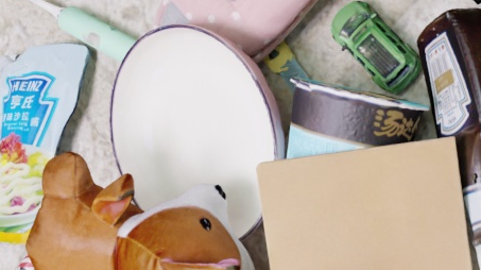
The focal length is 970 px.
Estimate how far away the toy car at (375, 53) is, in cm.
81.0
